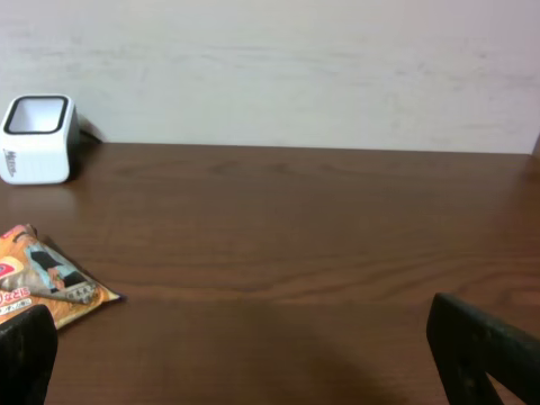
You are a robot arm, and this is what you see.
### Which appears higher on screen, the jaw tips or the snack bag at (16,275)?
the snack bag at (16,275)

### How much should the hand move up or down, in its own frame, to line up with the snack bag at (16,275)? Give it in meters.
0.097 down

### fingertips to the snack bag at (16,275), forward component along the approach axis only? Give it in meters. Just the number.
0.158

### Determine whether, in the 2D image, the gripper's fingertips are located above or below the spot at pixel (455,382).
above

